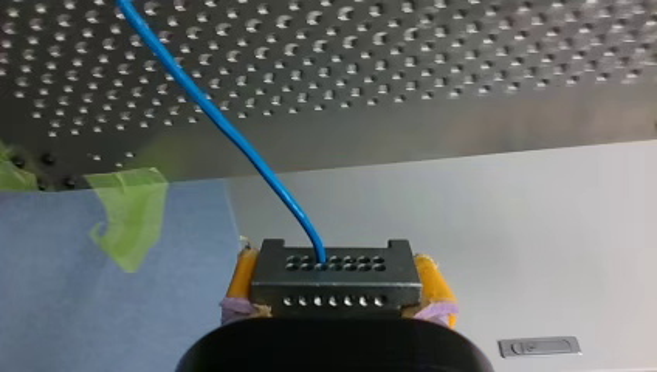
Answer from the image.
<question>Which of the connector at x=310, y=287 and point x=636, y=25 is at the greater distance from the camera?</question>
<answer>point x=636, y=25</answer>
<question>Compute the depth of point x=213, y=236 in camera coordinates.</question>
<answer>about 616 mm</answer>
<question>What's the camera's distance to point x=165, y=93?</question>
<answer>about 346 mm</answer>
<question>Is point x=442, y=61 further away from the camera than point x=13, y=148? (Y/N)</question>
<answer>N</answer>
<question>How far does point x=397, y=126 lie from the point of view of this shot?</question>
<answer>about 365 mm</answer>
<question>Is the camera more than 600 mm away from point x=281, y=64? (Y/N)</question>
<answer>N</answer>
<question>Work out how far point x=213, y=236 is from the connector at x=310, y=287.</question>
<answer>about 528 mm</answer>
